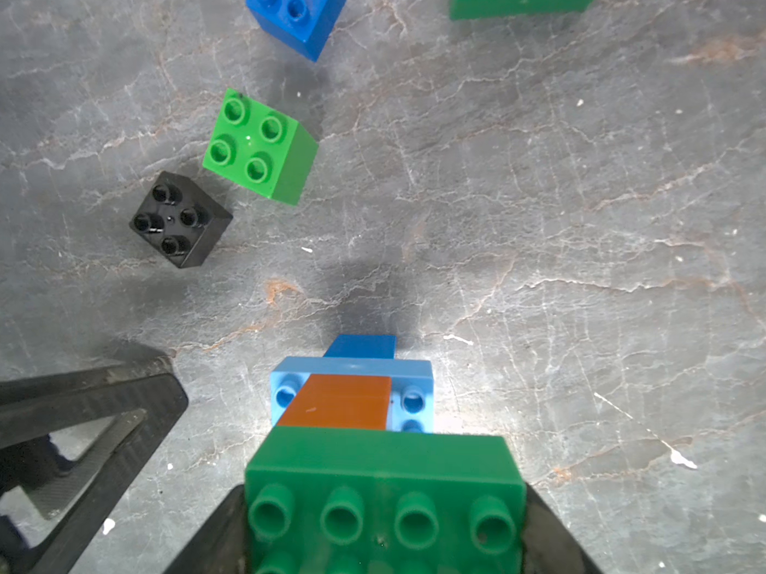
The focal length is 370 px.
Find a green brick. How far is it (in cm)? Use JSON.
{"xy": [386, 517], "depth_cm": 8.2}
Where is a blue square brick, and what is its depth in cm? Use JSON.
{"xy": [295, 0], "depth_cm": 15.8}
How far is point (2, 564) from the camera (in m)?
0.108
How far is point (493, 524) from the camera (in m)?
0.080
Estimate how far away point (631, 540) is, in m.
0.205
